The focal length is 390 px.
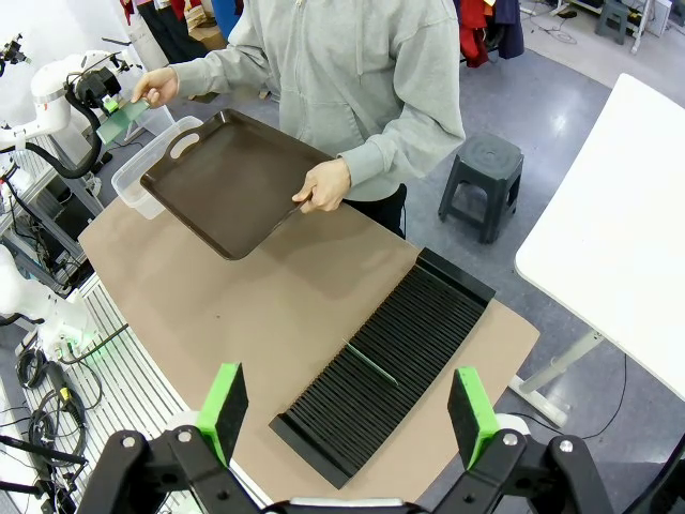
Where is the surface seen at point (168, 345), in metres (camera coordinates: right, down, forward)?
(-0.403, 0.176, 0.813)

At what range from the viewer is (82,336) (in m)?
0.979

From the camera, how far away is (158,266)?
92.5 cm

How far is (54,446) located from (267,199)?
39.51 inches

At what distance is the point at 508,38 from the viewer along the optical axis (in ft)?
7.313

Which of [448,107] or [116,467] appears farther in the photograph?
[448,107]

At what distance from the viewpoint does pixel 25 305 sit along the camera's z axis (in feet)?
2.579

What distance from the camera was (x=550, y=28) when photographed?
9.233 feet

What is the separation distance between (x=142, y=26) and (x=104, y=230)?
8.000 feet

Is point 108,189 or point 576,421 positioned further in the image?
point 108,189

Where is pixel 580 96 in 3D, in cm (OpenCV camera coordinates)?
(179.3, -129.6, 227.1)

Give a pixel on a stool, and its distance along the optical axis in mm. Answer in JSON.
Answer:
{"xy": [484, 172], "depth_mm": 1527}

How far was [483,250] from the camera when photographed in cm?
179.9

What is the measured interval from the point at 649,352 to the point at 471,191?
55.38 inches

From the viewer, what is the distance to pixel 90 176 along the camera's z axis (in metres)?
2.499

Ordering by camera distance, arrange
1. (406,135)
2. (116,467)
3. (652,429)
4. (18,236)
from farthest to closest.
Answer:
1. (18,236)
2. (652,429)
3. (406,135)
4. (116,467)

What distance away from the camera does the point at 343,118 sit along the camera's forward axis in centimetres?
77.2

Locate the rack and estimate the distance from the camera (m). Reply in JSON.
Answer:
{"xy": [407, 333], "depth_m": 0.732}

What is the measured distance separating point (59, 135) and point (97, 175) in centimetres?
56.0
